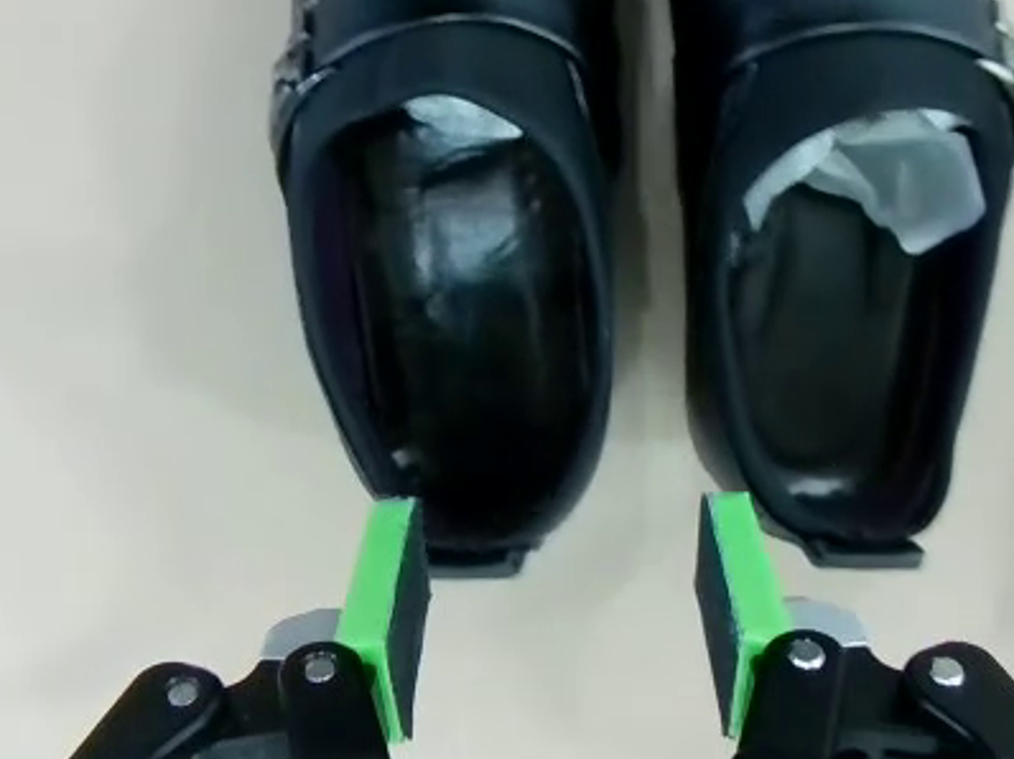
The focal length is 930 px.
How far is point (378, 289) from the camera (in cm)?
18.8
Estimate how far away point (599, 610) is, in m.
0.311
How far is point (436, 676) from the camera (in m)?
0.321
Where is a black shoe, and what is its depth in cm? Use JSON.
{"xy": [444, 103], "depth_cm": 16.8}
